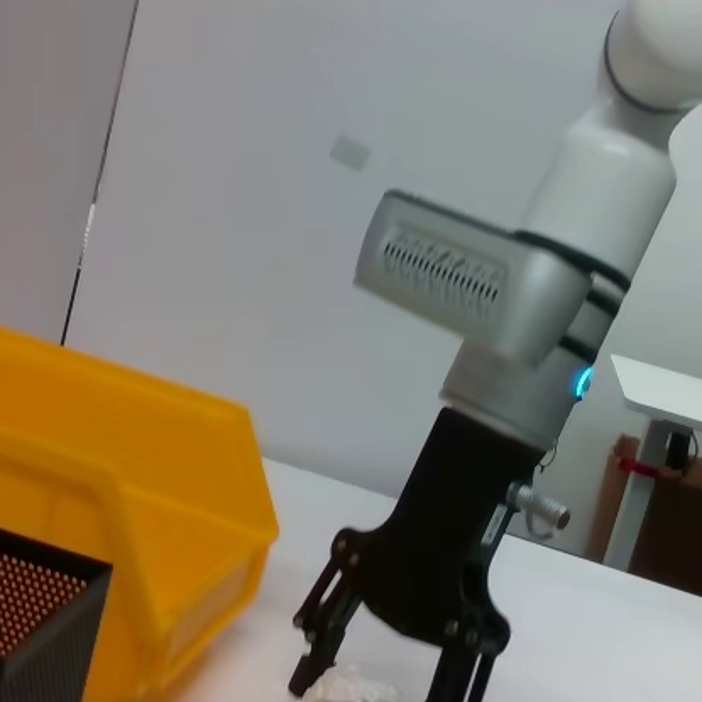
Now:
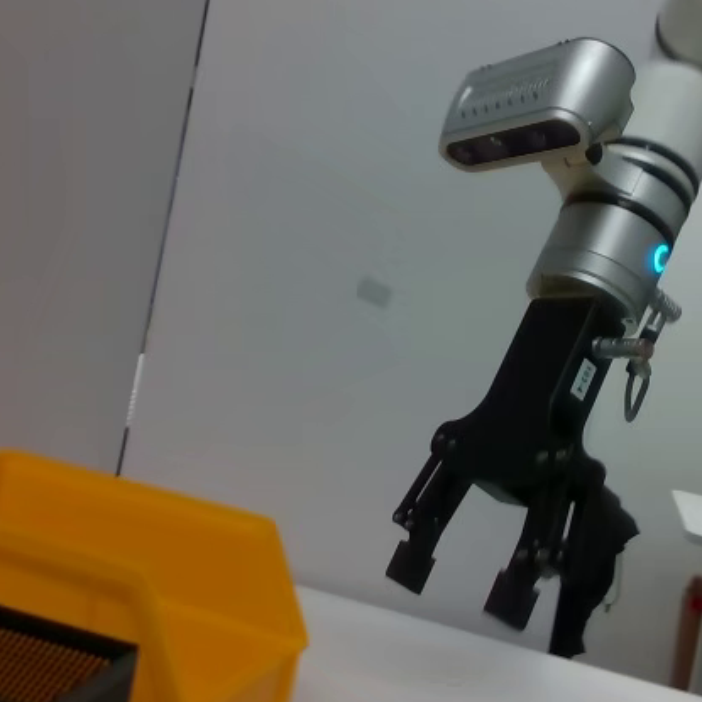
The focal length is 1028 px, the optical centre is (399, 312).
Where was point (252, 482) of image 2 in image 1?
[210, 347]
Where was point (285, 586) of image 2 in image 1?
[258, 477]
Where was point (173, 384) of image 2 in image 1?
[126, 239]
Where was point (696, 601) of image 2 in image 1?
[623, 461]
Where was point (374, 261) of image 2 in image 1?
[352, 119]
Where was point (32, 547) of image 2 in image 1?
out of view
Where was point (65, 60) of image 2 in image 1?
out of view
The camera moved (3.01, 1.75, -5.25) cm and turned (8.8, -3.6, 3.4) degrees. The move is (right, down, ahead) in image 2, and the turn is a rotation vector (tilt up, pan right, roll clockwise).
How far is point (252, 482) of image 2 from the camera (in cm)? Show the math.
In image 1: (210, 347)
Lens distortion: small
Corrected for the turn = (210, 347) rotated by (-8.8, 3.6, -3.4) degrees = (281, 515)
Shift in y = 515 − 482 = 33 px
Pixels from centre = 515 − 312 = 203 px
Depth = (focal length × move down − pixels from centre × move ahead) / shift = (1028 × 1.75 − 203 × (-5.25)) / 33 = (1799 − (-1065.75)) / 33 = 2864.75 / 33 = 86.8 cm
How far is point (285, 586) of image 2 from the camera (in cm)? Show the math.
In image 1: (258, 477)
Lens distortion: small
Corrected for the turn = (258, 477) rotated by (-8.8, 3.6, -3.4) degrees = (334, 649)
Shift in y = 649 − 586 = 63 px
Pixels from centre = 649 − 312 = 337 px
Depth = (focal length × move down − pixels from centre × move ahead) / shift = (1028 × 1.75 − 337 × (-5.25)) / 63 = (1799 − (-1769.25)) / 63 = 3568.25 / 63 = 56.6 cm
